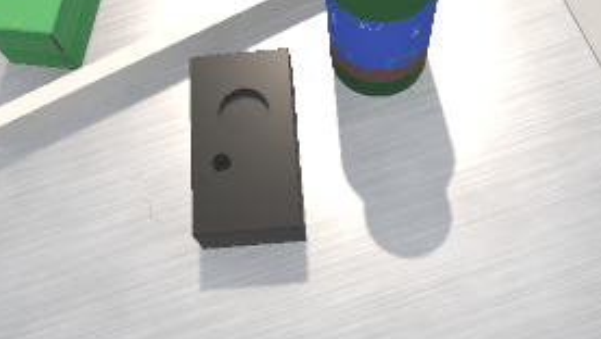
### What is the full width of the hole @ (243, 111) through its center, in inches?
0.8 inches

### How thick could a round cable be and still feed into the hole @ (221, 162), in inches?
0.3 inches

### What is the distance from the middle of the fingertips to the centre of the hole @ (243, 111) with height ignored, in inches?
4.6 inches

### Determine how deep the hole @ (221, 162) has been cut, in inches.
0.3 inches

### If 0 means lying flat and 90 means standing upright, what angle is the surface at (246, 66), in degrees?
0 deg

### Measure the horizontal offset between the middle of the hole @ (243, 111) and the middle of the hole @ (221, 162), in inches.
0.9 inches

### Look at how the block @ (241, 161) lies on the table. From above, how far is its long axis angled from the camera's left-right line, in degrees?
86 deg

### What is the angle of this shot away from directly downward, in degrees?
19 deg

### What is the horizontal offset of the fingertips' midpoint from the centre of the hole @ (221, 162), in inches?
3.9 inches

